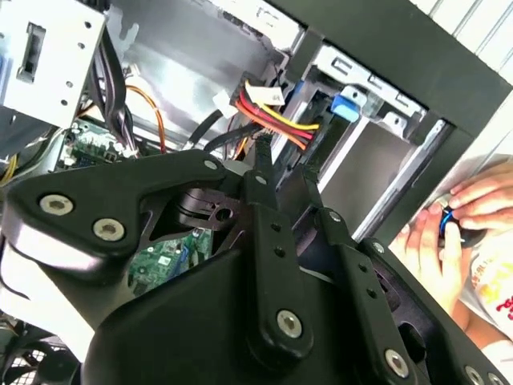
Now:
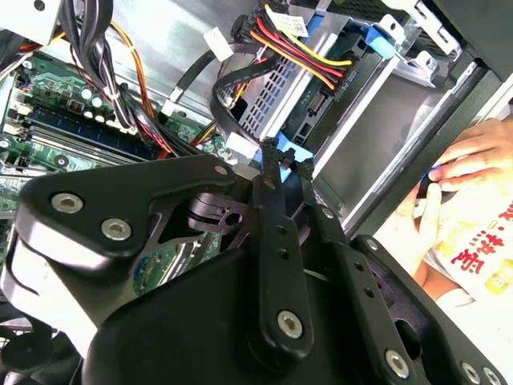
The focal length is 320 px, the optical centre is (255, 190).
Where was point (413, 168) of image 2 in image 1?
[392, 216]
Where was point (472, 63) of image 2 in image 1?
[439, 122]
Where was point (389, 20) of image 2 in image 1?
[350, 90]
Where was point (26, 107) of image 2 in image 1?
[70, 159]
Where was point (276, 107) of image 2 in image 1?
hidden
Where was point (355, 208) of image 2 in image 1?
hidden
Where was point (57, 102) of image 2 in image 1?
[96, 153]
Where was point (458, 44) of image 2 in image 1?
[421, 107]
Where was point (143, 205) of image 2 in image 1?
on the gripper
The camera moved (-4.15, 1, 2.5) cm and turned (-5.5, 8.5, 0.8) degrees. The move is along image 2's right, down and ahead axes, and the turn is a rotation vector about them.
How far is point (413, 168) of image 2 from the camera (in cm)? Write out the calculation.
In image 1: (392, 216)
Lens distortion: small
Without the rotation = (392, 216) rotated by (5.5, -8.5, -0.8) degrees = (339, 183)
Parallax in x = 339 - 413 = -74 px
Pixels from centre = 339 - 255 = 84 px
Depth = (focal length · move right - pixels from centre · move ahead) / parallax = (320 · (-4.15) - 84 · 2.5) / (-74) = (-1328 - 210) / (-74) = -1538 / (-74) = 20.8 cm
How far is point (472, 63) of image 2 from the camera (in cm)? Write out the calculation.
In image 1: (439, 122)
Lens distortion: small
Without the rotation = (439, 122) rotated by (5.5, -8.5, -0.8) degrees = (383, 93)
Parallax in x = 383 - 472 = -89 px
Pixels from centre = 383 - 255 = 128 px
Depth = (focal length · move right - pixels from centre · move ahead) / parallax = (320 · (-4.15) - 128 · 2.5) / (-89) = (-1328 - 320) / (-89) = -1648 / (-89) = 18.5 cm
